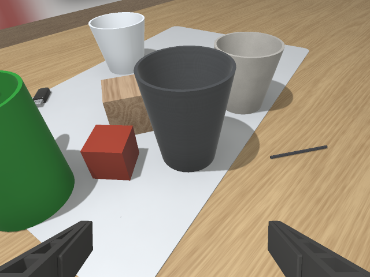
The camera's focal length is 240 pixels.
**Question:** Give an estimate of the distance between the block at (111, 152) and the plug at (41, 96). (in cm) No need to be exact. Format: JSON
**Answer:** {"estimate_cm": 22}

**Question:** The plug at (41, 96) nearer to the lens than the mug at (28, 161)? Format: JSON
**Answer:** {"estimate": false}

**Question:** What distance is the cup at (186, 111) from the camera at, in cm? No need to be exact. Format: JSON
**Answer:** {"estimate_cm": 19}

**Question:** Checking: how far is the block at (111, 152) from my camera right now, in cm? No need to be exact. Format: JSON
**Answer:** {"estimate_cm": 23}

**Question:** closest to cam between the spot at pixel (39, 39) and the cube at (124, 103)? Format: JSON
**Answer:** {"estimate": "cube at (124, 103)"}

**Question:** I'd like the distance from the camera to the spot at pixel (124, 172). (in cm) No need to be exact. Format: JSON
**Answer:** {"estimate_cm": 24}

